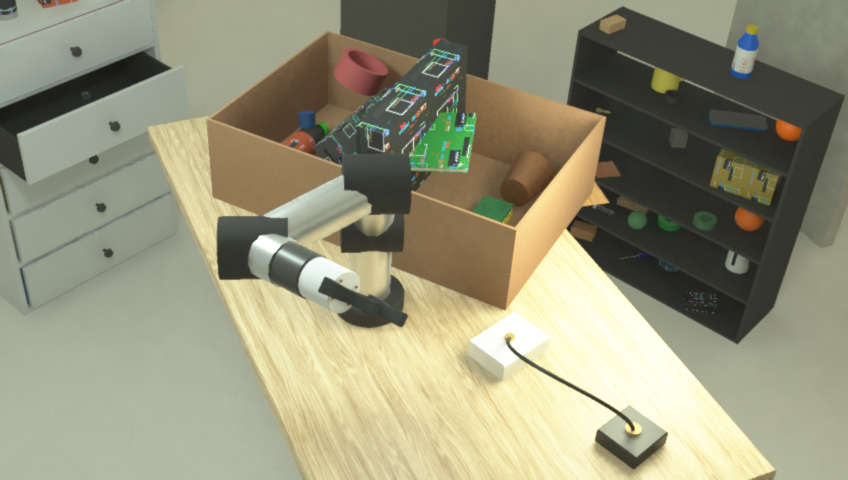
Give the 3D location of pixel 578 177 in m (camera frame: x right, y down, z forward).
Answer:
(0.278, -0.113, 1.970)

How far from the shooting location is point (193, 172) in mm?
2090

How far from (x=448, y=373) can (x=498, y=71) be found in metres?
2.795

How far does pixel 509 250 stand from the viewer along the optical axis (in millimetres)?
1750

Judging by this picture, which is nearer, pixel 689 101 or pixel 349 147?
pixel 349 147

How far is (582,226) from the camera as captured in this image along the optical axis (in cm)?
349.7

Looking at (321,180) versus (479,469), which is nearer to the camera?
(479,469)

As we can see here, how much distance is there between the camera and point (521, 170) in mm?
2016

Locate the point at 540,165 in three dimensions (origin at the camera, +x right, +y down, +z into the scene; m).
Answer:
(0.217, -0.139, 2.034)

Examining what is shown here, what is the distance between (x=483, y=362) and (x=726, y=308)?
5.768 ft

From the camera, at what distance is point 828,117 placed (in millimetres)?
2817

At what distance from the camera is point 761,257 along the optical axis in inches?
116.97

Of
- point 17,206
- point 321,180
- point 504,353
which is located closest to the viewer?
point 504,353

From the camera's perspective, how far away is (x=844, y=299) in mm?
3351

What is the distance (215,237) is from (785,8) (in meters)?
2.258

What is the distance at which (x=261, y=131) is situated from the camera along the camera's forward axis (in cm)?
209.9

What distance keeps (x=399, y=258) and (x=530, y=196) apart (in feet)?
0.962
